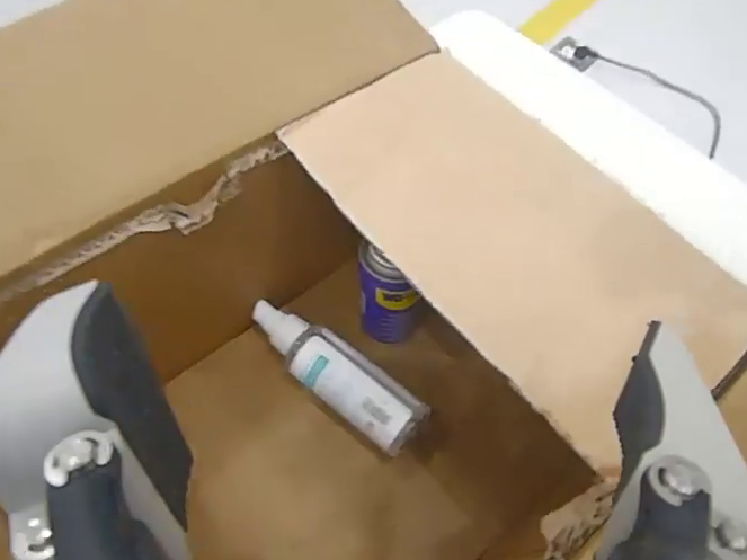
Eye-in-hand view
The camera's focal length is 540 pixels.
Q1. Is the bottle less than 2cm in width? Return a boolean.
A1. false

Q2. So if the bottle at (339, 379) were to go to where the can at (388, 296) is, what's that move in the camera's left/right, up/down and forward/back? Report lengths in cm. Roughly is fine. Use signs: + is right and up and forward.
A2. [3, 5, -1]

